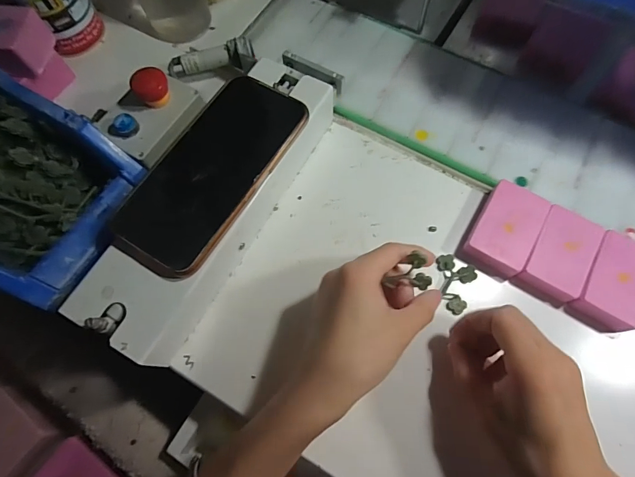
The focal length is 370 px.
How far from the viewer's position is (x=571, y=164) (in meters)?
0.327

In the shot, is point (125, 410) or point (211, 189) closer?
point (211, 189)

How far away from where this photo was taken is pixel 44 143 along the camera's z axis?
0.938 feet

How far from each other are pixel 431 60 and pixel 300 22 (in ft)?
0.464

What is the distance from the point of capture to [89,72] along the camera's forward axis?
0.387 metres

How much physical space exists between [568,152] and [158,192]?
0.347 metres

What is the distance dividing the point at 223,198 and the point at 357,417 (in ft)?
0.598

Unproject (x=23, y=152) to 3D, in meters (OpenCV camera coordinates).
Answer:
(-0.202, -0.059, 0.265)

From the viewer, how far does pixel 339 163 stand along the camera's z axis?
34.2 cm

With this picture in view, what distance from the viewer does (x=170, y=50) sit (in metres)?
0.409

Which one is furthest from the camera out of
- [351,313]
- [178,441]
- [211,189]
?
[178,441]

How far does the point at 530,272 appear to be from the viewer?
0.283m

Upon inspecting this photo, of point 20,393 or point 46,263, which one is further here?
point 20,393

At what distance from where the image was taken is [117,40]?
40.5cm

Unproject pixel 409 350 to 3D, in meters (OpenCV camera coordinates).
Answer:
(0.069, 0.084, 0.279)

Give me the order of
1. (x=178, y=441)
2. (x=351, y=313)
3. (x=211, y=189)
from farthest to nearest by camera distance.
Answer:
(x=178, y=441)
(x=211, y=189)
(x=351, y=313)

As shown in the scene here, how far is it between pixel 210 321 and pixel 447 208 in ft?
0.715

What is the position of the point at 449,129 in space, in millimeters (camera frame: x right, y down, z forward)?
(122, -100, 341)

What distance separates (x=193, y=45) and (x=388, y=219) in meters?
0.289

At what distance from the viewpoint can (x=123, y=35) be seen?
16.05 inches

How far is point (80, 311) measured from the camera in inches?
10.06

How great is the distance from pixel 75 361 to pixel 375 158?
0.324 meters

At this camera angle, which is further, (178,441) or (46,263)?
(178,441)
